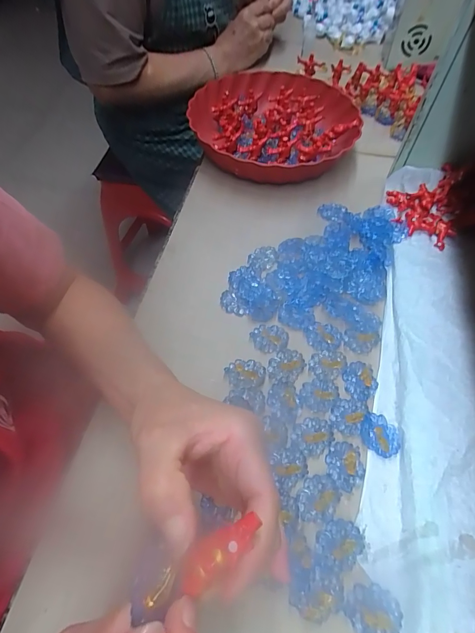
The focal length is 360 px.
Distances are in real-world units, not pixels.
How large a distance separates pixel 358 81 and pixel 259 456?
676mm

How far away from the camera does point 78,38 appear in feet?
1.77

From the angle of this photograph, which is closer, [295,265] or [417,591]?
[417,591]

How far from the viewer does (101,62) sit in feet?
1.80

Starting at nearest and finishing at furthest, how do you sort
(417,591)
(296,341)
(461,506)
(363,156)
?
1. (417,591)
2. (461,506)
3. (296,341)
4. (363,156)

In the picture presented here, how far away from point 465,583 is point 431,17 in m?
0.78

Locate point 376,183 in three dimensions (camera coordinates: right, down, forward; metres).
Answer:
(0.200, -0.191, 0.514)

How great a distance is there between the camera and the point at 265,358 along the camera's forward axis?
14.03 inches

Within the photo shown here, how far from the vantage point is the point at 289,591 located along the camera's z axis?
25.2 cm

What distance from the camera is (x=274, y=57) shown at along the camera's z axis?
721mm

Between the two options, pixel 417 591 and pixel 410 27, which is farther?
pixel 410 27

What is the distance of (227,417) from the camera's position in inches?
7.63

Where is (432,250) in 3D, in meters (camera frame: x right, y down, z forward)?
(0.227, -0.077, 0.416)

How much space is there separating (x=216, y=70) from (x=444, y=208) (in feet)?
1.68

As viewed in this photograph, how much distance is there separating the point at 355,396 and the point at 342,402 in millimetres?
15

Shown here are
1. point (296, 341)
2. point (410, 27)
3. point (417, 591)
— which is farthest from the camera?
point (410, 27)

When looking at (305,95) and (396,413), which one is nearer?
(396,413)

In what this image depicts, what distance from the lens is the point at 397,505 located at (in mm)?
288

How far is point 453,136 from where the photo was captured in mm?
442

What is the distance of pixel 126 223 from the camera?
1.00 metres

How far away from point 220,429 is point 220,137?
1.480ft

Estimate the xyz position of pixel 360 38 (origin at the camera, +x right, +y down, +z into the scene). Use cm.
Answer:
(25.1, -56.4, 72.5)

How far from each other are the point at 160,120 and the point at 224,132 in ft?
0.83
